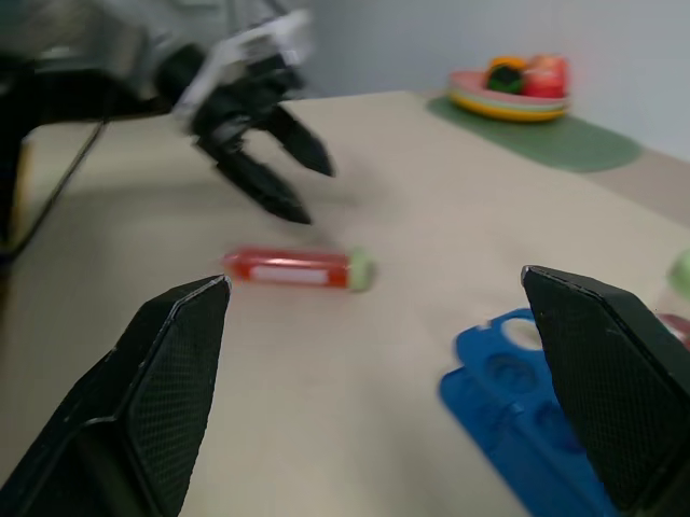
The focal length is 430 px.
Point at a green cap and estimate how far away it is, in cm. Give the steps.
Location: (360, 277)
Edges: (360, 249), (360, 291)
Apparent size = 291 - 249 = 42 px
Real size ~ 3.2 cm
Distance from the camera = focal length * real size / apparent size = 430 * 3.2 / 42 = 32.8 cm
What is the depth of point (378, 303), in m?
0.321
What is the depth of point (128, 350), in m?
0.064
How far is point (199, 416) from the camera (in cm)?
7.9
